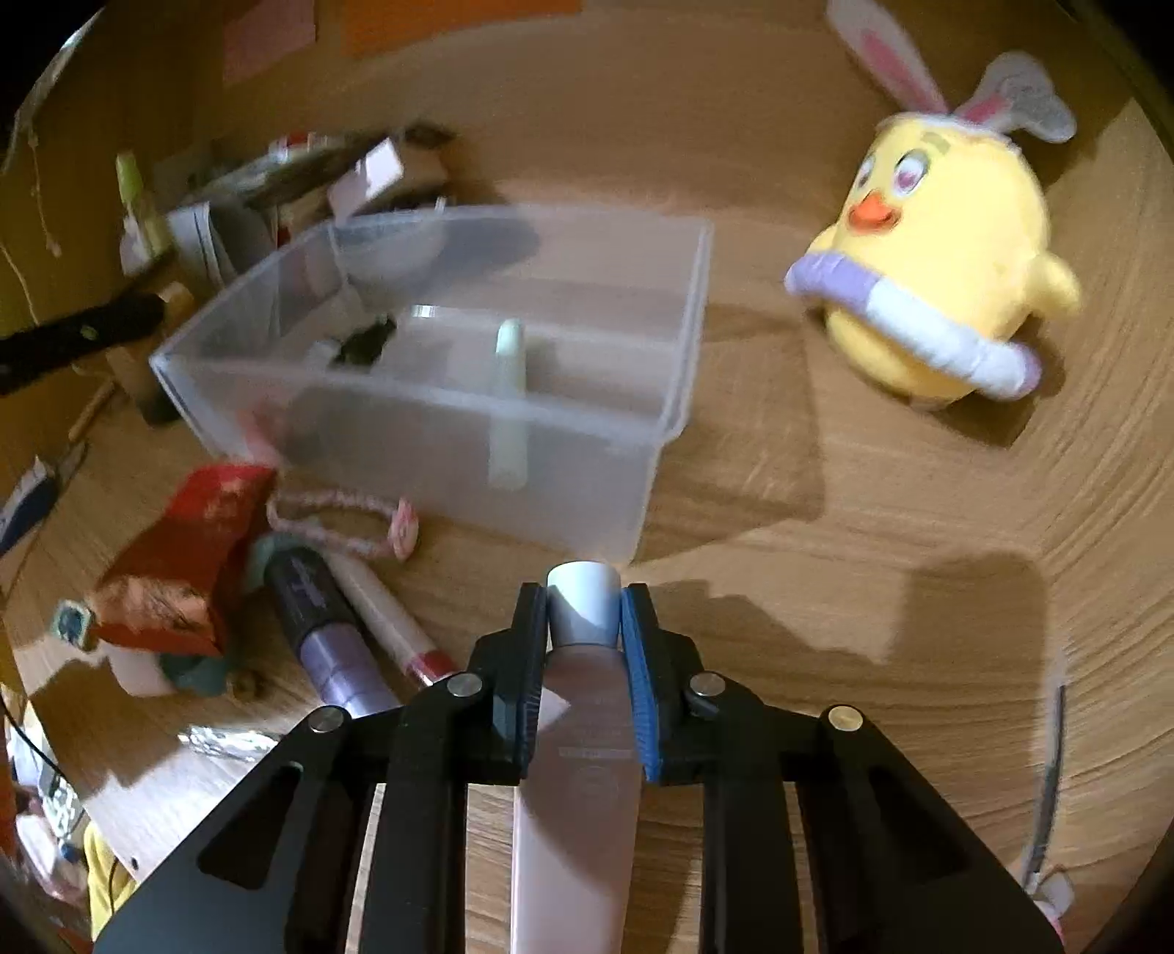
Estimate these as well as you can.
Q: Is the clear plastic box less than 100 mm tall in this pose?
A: Yes
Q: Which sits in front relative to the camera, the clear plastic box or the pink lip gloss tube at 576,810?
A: pink lip gloss tube
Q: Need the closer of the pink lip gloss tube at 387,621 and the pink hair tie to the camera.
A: pink lip gloss tube
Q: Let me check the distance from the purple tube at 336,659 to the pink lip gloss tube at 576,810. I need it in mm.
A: 84
